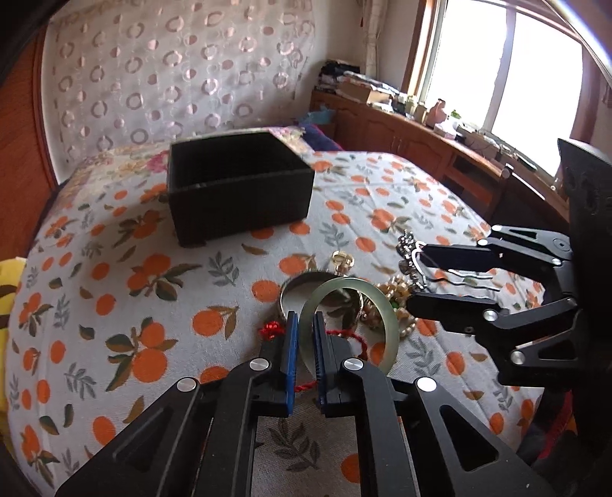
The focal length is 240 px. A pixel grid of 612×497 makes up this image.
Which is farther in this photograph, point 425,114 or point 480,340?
point 425,114

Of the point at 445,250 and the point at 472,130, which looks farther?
the point at 472,130

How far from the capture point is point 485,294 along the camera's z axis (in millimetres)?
203

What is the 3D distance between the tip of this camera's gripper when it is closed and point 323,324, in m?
0.02

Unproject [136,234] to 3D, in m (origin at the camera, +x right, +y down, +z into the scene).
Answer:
(-0.169, -0.025, 0.190)

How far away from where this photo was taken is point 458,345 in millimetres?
157

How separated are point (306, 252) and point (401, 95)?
1.95m

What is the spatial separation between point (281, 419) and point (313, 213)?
19.7cm

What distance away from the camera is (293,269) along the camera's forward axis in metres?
0.19

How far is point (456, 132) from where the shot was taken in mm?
1204

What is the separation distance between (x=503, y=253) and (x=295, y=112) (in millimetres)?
2287

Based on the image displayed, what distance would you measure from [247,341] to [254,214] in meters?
0.11

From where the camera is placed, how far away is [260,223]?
0.21 m

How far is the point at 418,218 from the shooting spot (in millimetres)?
279

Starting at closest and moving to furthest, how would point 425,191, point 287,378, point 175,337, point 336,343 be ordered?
point 287,378
point 336,343
point 175,337
point 425,191

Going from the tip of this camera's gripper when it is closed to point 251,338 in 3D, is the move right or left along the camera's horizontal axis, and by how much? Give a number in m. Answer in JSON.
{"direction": "left", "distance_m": 0.035}

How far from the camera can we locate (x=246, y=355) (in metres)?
0.14

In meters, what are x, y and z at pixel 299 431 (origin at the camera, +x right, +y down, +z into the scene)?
(-0.004, 0.096, 0.107)

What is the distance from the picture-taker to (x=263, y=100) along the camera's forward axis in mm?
1703

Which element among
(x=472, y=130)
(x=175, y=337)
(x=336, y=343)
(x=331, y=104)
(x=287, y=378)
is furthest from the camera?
(x=331, y=104)

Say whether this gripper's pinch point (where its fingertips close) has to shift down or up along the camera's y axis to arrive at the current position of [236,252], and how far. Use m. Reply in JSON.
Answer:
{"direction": "up", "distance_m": 0.041}

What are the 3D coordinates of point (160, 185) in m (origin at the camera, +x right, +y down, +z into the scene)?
(-0.189, -0.098, 0.253)

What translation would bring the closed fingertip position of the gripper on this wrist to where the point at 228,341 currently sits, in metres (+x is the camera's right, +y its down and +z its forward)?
(-0.050, 0.018, 0.009)

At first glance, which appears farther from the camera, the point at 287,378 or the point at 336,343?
the point at 336,343

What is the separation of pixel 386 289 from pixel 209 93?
2.07 meters

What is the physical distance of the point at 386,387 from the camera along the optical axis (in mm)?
65

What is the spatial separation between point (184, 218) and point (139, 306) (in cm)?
7.8
